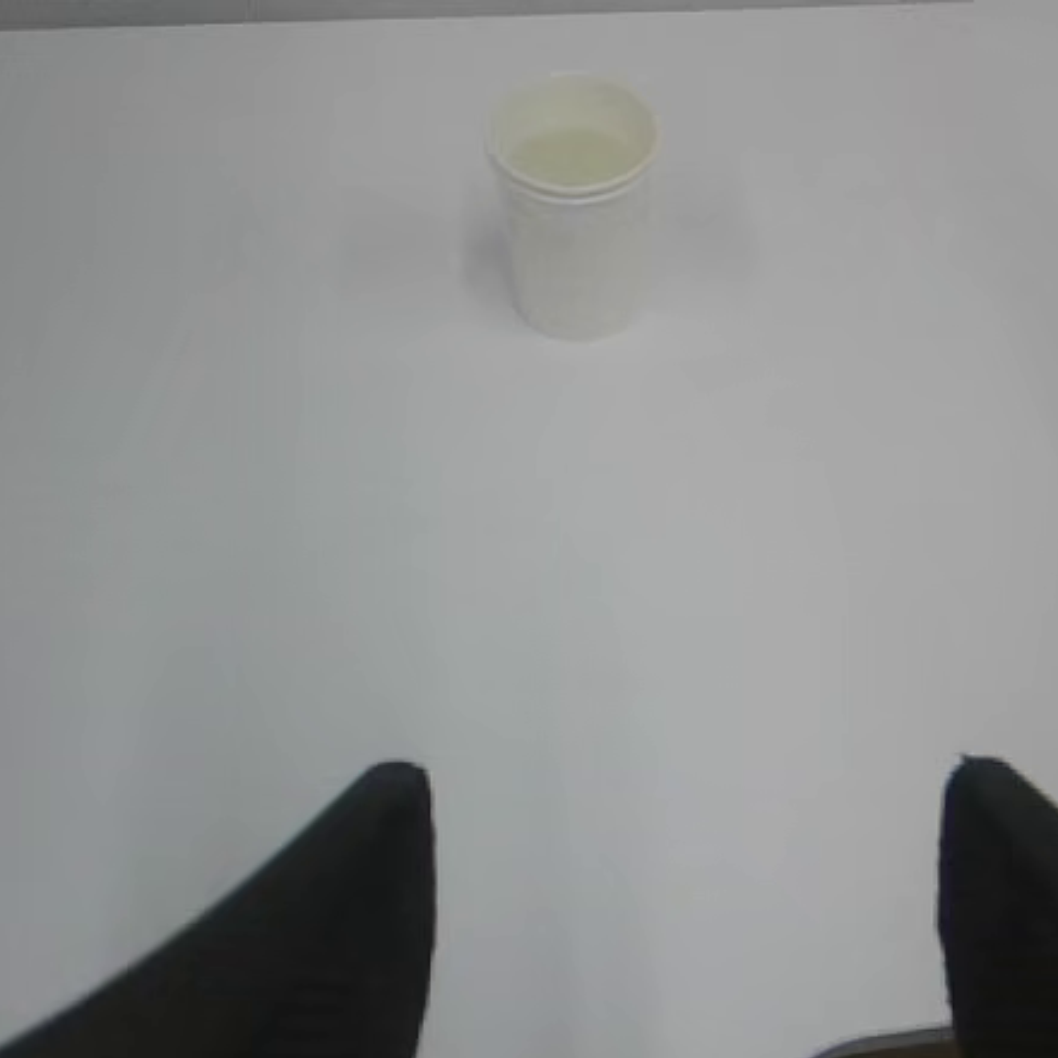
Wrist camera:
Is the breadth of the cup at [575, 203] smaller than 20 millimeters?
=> Nope
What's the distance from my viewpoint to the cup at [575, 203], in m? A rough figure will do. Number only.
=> 0.44
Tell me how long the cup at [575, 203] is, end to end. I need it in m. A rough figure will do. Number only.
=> 0.10
